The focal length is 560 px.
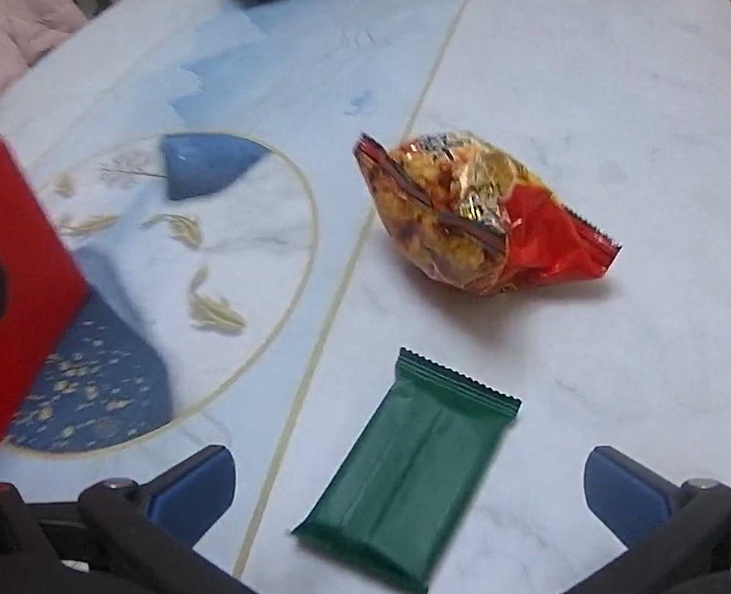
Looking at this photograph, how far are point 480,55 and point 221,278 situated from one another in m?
0.277

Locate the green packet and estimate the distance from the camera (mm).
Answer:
(417, 471), 192 mm

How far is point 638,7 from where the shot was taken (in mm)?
481

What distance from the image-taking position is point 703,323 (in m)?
0.233

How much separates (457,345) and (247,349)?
9.5 cm

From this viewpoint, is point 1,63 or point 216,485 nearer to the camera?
point 216,485

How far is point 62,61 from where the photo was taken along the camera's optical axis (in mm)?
518

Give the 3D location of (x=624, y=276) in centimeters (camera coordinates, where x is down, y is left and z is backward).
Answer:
(-1.1, -12.8, -25.6)

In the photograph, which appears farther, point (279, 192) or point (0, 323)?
point (279, 192)

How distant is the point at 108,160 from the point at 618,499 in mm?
385

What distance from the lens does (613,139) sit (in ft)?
1.076

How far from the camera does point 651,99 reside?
1.178ft

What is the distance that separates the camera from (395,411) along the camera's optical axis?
21.2 centimetres

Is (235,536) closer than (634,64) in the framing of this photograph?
Yes

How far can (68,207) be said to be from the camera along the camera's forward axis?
339 mm

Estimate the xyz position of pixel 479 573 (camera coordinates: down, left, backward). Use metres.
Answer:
(0.098, -0.039, -0.178)

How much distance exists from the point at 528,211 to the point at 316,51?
29.3cm

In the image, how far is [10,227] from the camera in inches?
8.71
